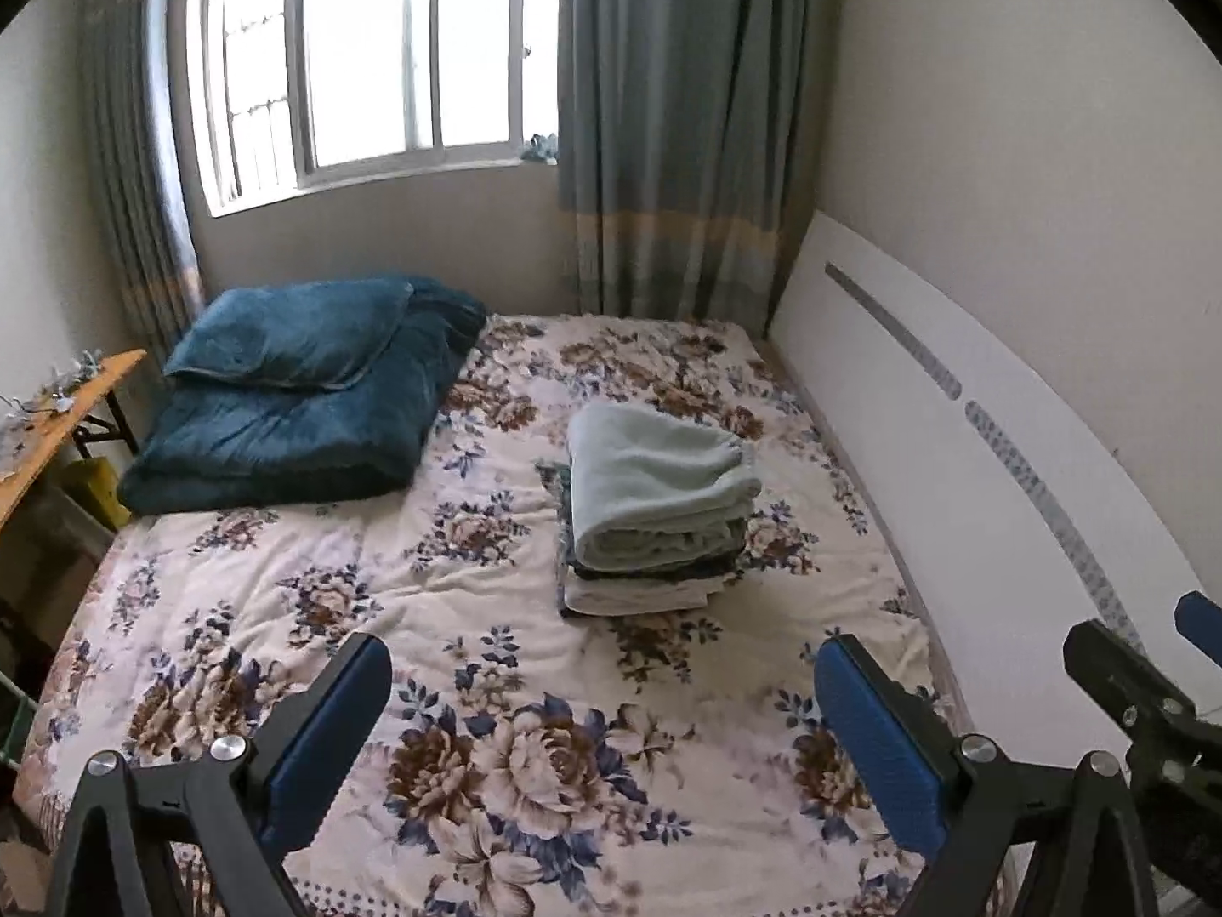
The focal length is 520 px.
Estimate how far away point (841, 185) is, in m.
1.264
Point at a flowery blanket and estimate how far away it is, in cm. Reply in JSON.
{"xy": [622, 811], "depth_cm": 58.1}
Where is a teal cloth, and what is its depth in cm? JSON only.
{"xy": [660, 487], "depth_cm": 70.8}
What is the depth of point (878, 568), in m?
0.898
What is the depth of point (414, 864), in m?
0.497
